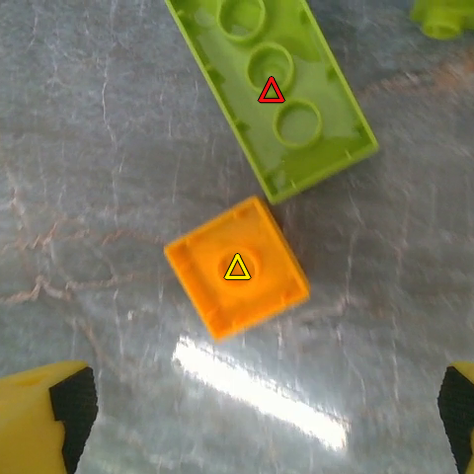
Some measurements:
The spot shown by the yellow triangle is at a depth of 111 mm.
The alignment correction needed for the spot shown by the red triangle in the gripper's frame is 1 mm right and 62 mm up.
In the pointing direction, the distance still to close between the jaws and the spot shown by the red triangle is 43 mm.
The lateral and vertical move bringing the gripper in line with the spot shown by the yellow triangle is 8 mm left and 15 mm up.
